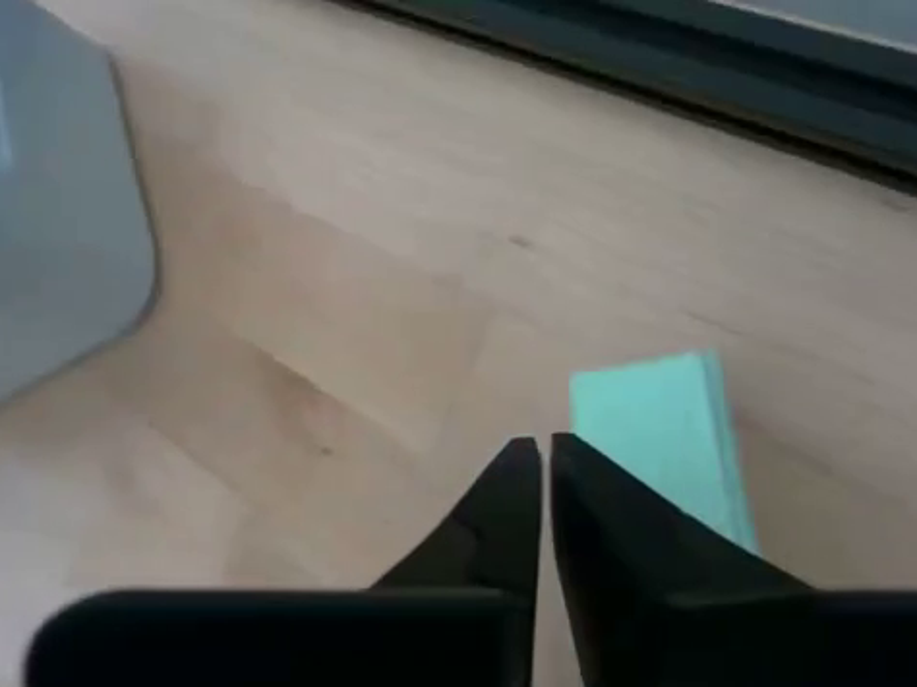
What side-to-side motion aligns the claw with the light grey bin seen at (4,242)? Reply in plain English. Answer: Relative to the jaws, the side-to-side position of the light grey bin seen at (4,242) is 0.14 m to the left.
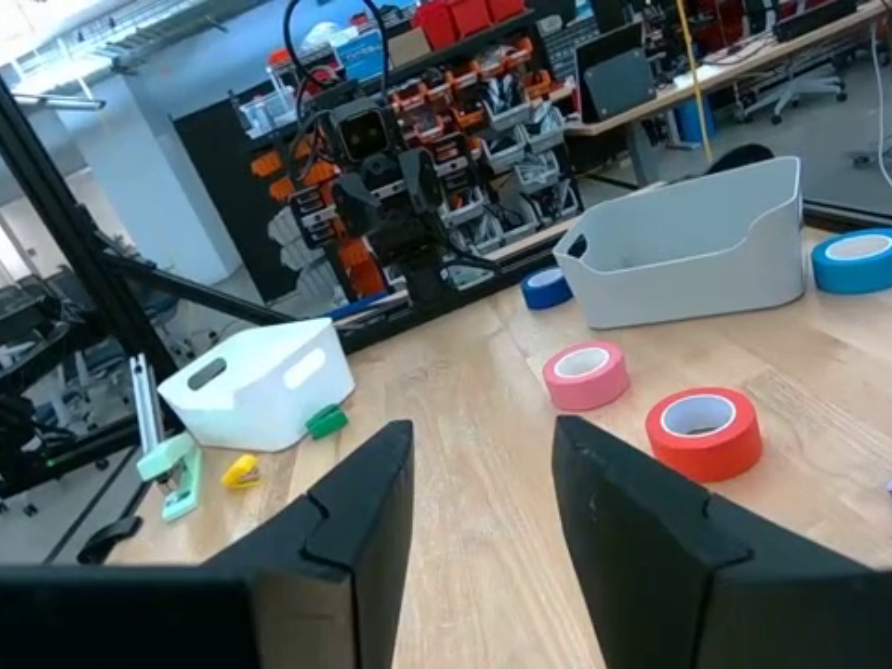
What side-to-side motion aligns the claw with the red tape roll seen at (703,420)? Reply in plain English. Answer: Relative to the jaws, the side-to-side position of the red tape roll seen at (703,420) is 0.15 m to the right.
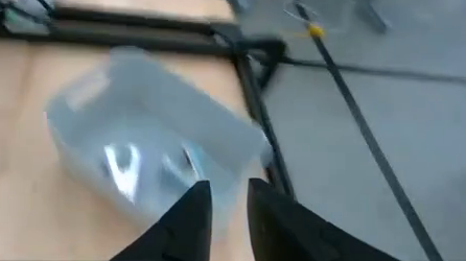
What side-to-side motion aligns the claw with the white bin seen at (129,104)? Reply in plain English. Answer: Relative to the jaws, the side-to-side position of the white bin seen at (129,104) is 0.09 m to the left.
